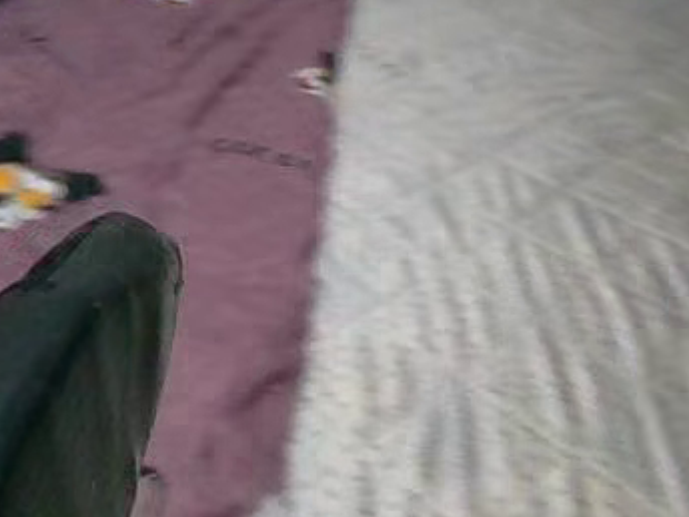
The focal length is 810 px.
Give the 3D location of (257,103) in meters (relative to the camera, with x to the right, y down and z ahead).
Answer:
(-0.090, -0.162, 0.847)

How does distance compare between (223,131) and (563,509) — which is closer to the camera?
(563,509)

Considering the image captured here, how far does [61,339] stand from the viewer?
0.07m

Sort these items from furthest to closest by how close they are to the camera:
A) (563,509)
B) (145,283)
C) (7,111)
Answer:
(7,111)
(563,509)
(145,283)

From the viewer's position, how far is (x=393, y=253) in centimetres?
70.9

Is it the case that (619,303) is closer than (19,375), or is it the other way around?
(19,375)

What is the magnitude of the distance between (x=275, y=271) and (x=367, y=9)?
61.5 cm

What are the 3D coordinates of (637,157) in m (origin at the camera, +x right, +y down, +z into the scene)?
(0.319, -0.110, 0.869)

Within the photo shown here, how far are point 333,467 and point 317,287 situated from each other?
17.7 centimetres

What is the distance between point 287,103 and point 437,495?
47.1 centimetres

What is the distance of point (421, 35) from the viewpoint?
1.08m

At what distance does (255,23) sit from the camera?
985 mm

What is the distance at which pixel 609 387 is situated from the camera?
23.67 inches

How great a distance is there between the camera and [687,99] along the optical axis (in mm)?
993

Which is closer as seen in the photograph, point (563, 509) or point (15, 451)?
point (15, 451)

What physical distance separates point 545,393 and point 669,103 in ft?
1.78

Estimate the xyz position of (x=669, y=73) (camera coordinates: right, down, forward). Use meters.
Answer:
(0.431, -0.245, 1.050)

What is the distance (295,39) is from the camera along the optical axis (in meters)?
0.96

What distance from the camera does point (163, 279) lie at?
95 millimetres

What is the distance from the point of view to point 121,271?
3.25 inches

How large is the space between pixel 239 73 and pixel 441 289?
1.206 ft

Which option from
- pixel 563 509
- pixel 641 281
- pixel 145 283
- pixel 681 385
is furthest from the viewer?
pixel 641 281

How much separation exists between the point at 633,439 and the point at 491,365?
0.11 metres
